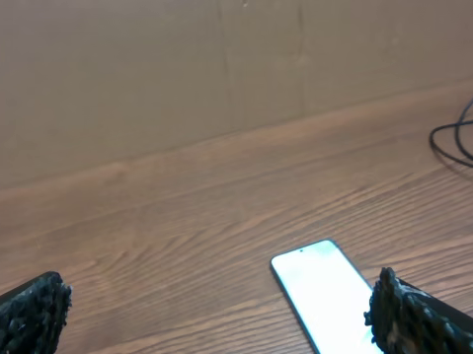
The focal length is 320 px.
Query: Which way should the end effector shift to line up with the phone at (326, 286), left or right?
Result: right
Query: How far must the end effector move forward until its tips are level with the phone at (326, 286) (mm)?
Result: 158
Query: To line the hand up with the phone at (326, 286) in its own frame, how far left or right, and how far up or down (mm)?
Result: right 97 and down 157
